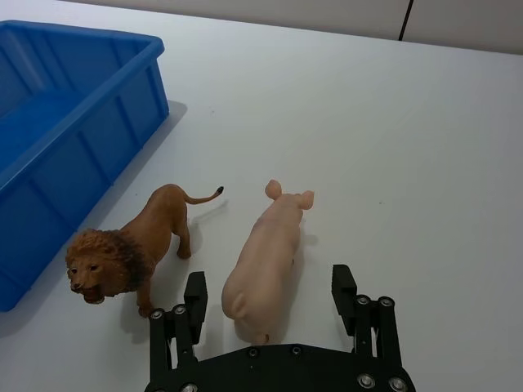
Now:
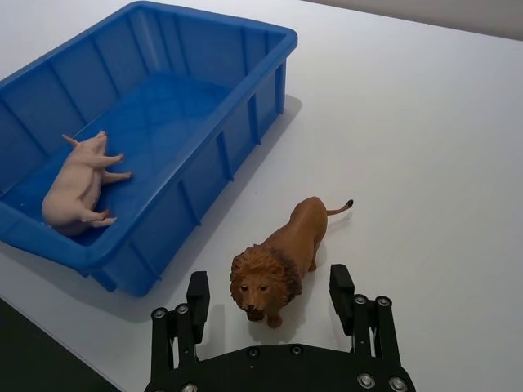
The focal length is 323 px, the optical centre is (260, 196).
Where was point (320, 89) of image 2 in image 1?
[206, 93]
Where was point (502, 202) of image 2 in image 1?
[364, 172]
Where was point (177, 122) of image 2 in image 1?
hidden
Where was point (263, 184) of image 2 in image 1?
[144, 184]
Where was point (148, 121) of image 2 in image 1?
[29, 139]
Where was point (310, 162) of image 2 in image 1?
[191, 159]
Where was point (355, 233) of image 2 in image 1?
[231, 217]
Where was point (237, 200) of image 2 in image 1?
[117, 203]
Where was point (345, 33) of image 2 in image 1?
[232, 42]
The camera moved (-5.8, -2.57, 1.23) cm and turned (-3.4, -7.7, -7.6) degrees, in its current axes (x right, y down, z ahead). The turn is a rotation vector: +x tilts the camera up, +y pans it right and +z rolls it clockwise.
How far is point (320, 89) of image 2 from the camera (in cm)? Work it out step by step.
Match in image 1: (206, 93)
Lens distortion: small
Without the rotation = (206, 93) rotated by (3.4, 7.7, 7.6) degrees = (265, 69)
Disparity in x = 265 − 320 = -55 px
Pixels from centre = 265 − 260 = 5 px
Depth = (focal length × move right − pixels from centre × move ahead) ÷ disparity = (323 × (-5.8) − 5 × 1.23) ÷ (-55) = (-1873.4 − 6.15) ÷ (-55) = -1879.55 ÷ (-55) = 34.2 cm
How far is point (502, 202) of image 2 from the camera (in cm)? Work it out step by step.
Match in image 1: (364, 172)
Lens distortion: small
Without the rotation = (364, 172) rotated by (3.4, 7.7, 7.6) degrees = (419, 169)
Disparity in x = 419 − 502 = -83 px
Pixels from centre = 419 − 260 = 159 px
Depth = (focal length × move right − pixels from centre × move ahead) ÷ disparity = (323 × (-5.8) − 159 × 1.23) ÷ (-83) = (-1873.4 − 195.57) ÷ (-83) = -2068.97 ÷ (-83) = 24.9 cm
